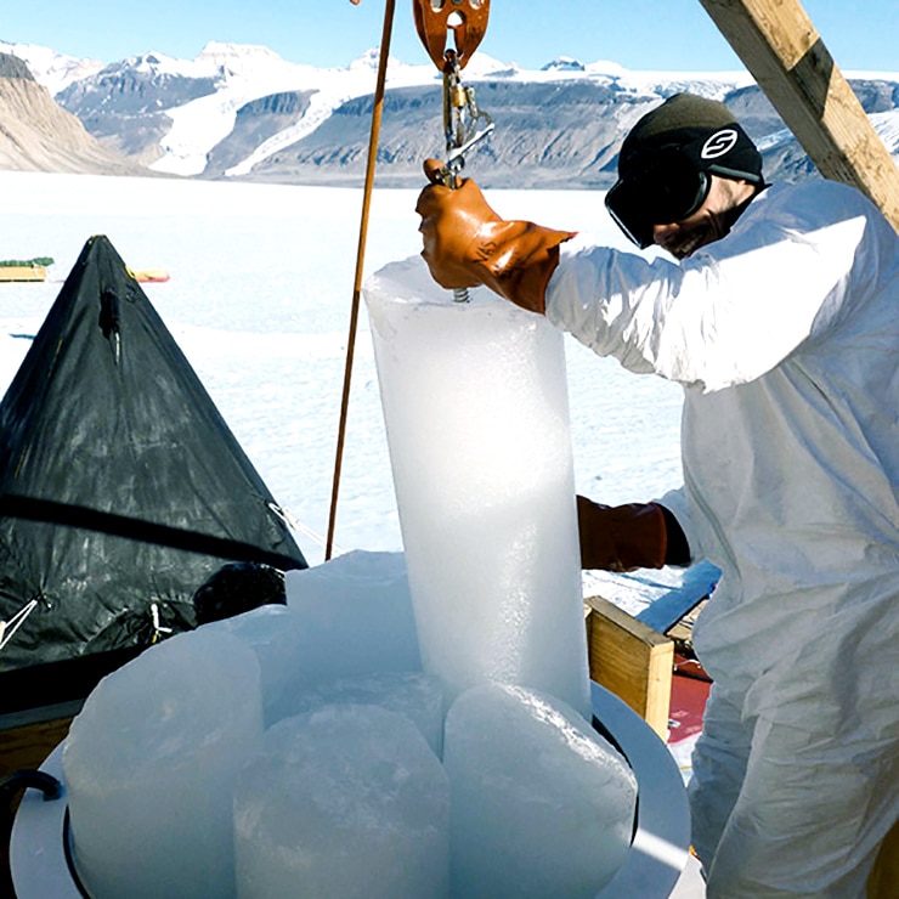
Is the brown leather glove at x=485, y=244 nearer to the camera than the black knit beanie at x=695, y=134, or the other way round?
The brown leather glove.
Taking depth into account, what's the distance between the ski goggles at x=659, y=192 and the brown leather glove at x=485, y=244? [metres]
0.41 meters.
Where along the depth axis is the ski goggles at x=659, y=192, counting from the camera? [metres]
2.16 meters.
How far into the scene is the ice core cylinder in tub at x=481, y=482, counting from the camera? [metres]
1.97 meters.
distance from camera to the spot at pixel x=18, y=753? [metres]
2.46 meters.
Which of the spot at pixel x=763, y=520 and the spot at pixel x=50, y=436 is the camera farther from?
The spot at pixel x=50, y=436.
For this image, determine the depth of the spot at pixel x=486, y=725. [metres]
1.92 meters.
